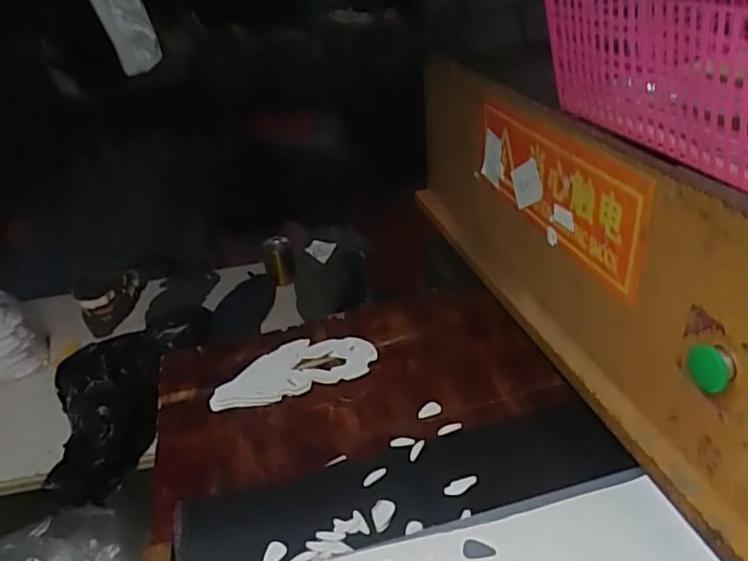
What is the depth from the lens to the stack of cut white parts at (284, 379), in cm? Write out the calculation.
Edge pixels: (209, 400), (376, 349)
True size across the line of sight ≈ 25.4 cm
Size in pixels = √((376 − 209)² + (400 − 349)²) = 175 px
Focal length ≈ 590 px
Distance from the camera = focal length × true size ÷ size in pixels = 590 × 25.4 ÷ 175 = 85.6 cm
